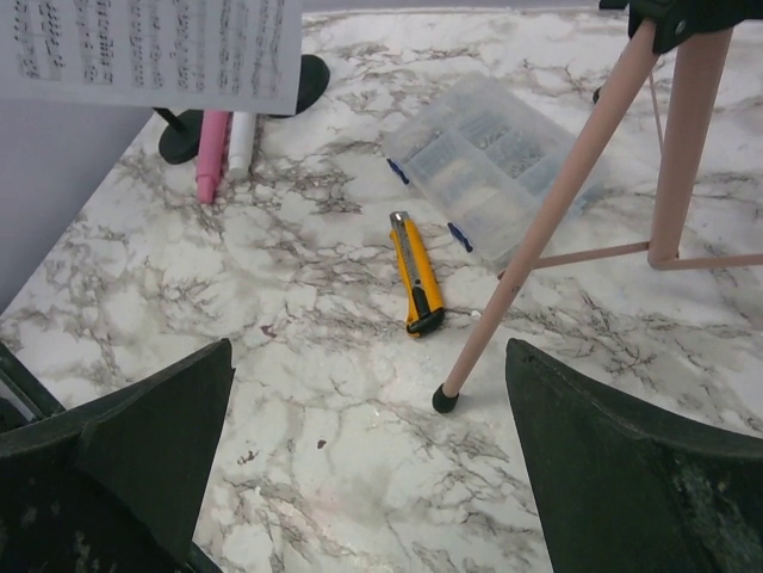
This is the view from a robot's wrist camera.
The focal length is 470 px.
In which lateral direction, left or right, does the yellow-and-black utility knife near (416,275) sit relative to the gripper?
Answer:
right
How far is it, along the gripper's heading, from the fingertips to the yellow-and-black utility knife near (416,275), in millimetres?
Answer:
225
